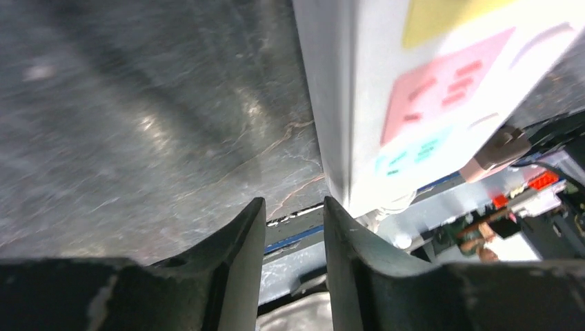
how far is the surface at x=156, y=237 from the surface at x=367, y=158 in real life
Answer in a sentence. That's roughly 12.6 cm.
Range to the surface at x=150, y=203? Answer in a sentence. Its depth is about 13.1 cm.
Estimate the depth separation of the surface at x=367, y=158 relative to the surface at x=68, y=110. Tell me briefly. Estimated 2.6 cm.
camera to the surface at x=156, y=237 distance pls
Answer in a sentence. That's 16.4 cm.
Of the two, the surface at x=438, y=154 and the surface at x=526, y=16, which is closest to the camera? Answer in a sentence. The surface at x=526, y=16 sits closer.
